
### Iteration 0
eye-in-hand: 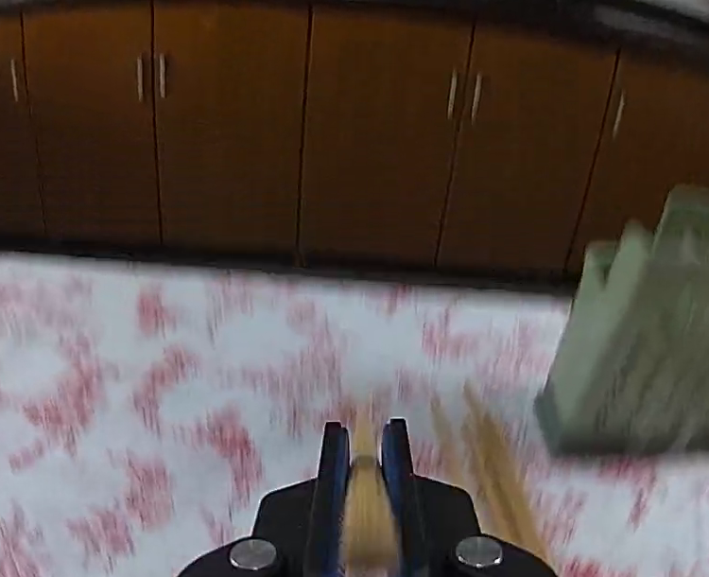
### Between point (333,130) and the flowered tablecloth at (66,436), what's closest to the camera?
the flowered tablecloth at (66,436)

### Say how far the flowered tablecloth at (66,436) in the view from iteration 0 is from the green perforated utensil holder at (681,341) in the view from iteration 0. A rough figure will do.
about 32 cm

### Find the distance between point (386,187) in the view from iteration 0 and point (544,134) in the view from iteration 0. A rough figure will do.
about 43 cm


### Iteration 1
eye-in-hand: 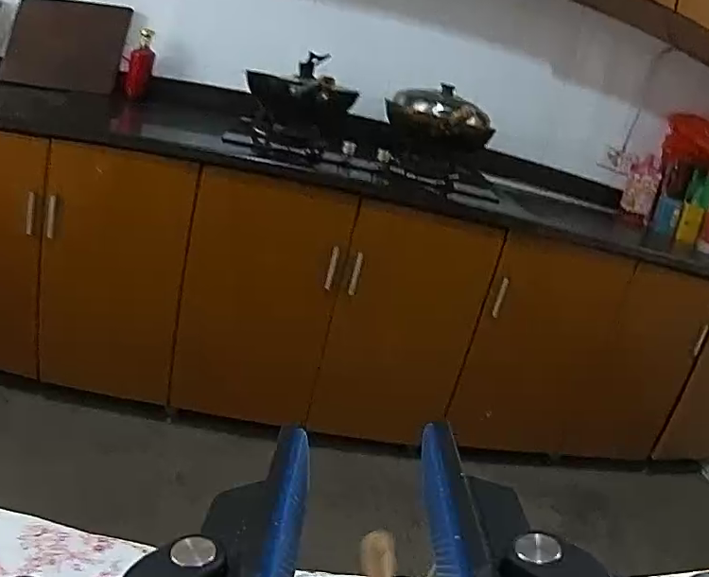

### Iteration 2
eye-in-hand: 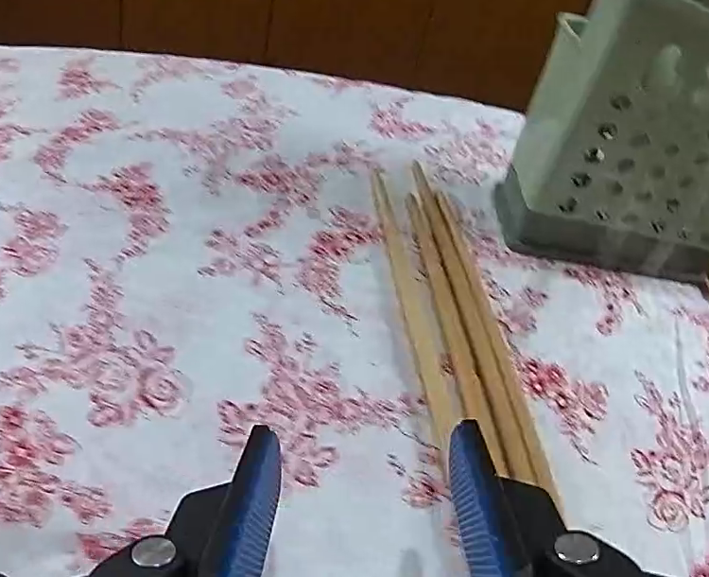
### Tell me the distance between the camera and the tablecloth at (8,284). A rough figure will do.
about 20 cm

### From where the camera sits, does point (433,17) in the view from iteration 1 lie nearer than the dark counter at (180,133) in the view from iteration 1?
no

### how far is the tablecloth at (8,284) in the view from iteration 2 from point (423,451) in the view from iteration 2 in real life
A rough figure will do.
about 17 cm

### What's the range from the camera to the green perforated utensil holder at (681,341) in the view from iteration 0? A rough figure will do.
about 26 cm

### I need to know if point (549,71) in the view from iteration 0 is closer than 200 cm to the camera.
yes

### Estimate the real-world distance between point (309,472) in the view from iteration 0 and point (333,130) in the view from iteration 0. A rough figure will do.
about 120 cm

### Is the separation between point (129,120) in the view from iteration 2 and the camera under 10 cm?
no

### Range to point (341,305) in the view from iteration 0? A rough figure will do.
about 41 cm

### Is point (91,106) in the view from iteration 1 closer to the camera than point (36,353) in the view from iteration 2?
no

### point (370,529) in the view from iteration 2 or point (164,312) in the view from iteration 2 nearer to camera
point (370,529) in the view from iteration 2

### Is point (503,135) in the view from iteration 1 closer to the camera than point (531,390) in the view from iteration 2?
no

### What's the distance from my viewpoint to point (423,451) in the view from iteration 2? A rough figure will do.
about 19 cm

